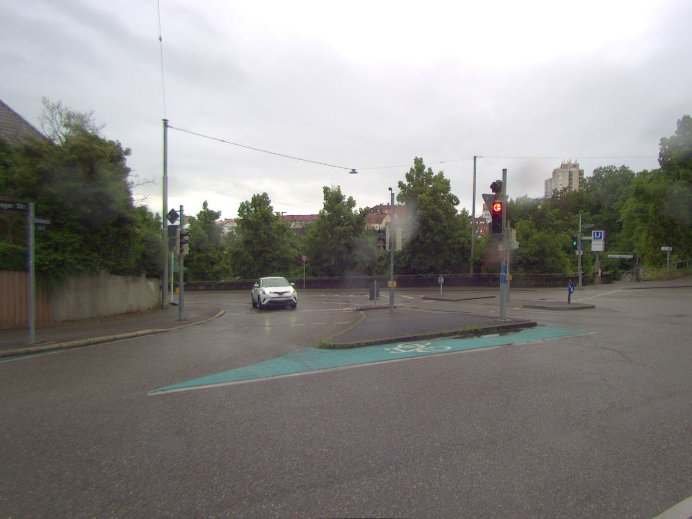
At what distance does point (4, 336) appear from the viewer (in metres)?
10.1

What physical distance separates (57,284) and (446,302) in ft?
45.3

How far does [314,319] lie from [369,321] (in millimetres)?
2654

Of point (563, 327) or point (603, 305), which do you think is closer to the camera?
point (563, 327)

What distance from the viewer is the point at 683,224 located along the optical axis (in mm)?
29629

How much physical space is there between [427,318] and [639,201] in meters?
30.8

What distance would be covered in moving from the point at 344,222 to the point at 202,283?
18.9 meters

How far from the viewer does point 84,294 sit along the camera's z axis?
15228 mm

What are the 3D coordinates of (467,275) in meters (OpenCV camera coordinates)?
(8.97, 1.11, 30.85)

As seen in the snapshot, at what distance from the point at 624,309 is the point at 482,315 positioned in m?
5.07

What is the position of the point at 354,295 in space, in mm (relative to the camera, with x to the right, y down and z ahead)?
(514, 2050, 25020)

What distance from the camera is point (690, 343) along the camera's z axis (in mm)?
7744

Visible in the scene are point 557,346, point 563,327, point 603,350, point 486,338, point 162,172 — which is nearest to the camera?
point 603,350

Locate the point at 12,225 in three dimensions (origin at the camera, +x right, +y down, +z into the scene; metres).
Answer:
(-14.68, -1.46, 19.70)

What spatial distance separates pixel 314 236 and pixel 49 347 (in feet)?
101

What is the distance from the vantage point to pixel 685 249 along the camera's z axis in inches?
1287

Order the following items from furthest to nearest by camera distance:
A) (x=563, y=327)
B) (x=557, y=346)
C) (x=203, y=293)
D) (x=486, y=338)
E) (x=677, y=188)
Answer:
(x=203, y=293), (x=677, y=188), (x=563, y=327), (x=486, y=338), (x=557, y=346)

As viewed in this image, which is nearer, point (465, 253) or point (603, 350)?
point (603, 350)

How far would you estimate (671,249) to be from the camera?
29.7m

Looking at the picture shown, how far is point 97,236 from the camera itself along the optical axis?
1507 cm

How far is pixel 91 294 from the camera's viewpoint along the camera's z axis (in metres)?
15.6

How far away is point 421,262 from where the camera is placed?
112 ft
